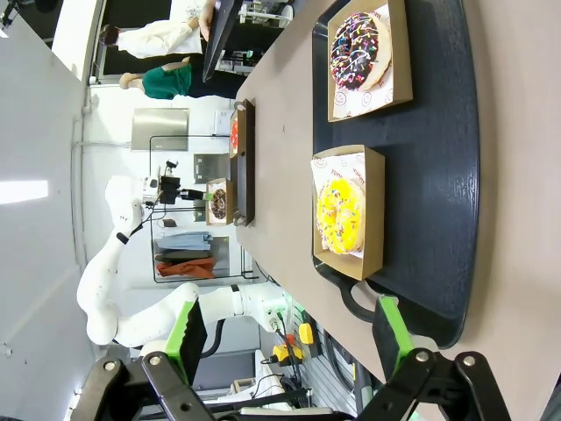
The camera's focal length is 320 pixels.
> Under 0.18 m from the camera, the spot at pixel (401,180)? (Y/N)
N
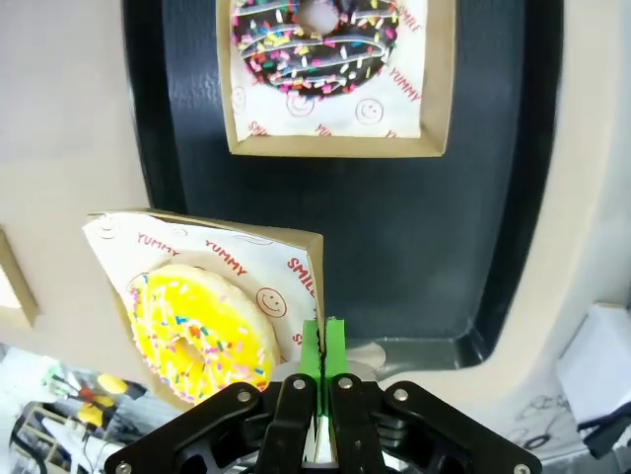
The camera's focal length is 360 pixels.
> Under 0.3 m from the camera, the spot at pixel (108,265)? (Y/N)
Y
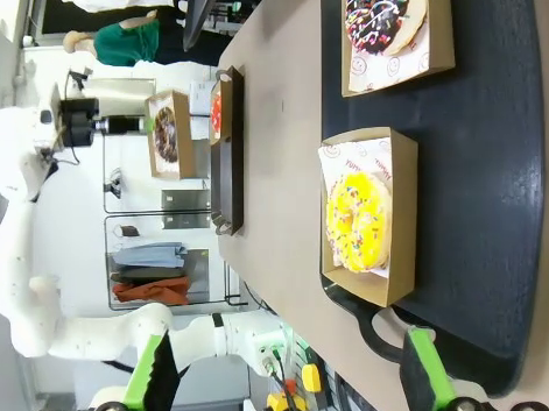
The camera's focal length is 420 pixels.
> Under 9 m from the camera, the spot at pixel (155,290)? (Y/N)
Y
